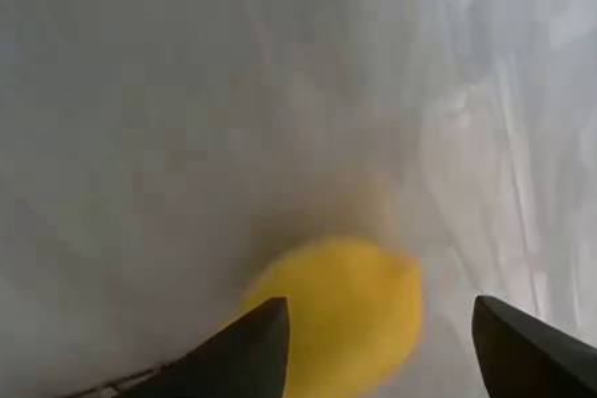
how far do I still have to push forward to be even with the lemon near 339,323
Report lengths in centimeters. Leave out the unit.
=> 1.5
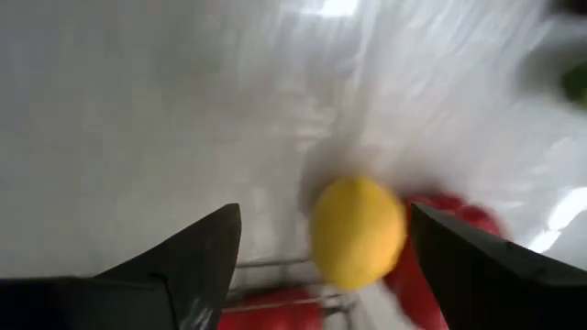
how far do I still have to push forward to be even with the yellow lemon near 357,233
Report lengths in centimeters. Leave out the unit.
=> 3.6
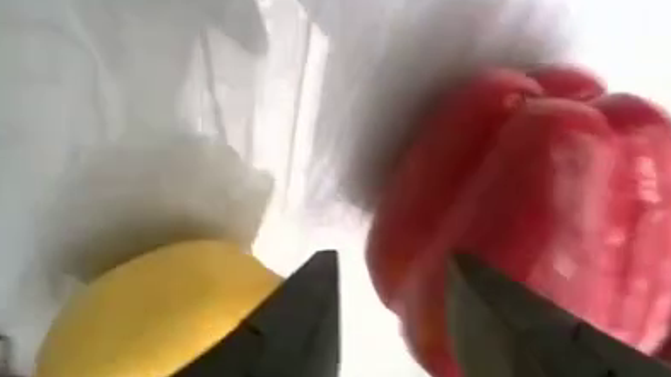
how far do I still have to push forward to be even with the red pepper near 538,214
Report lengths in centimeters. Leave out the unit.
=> 1.7
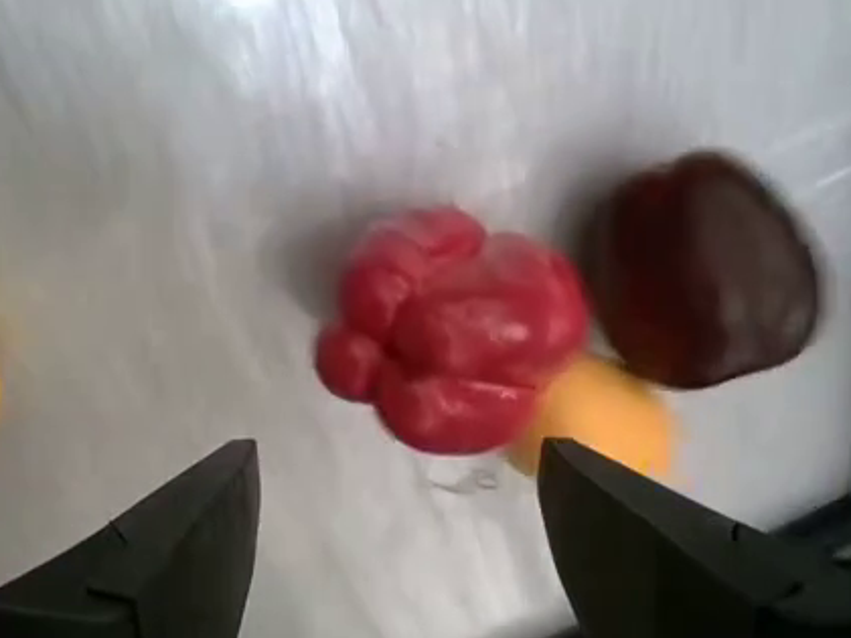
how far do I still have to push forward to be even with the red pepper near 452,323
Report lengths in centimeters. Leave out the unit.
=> 7.2
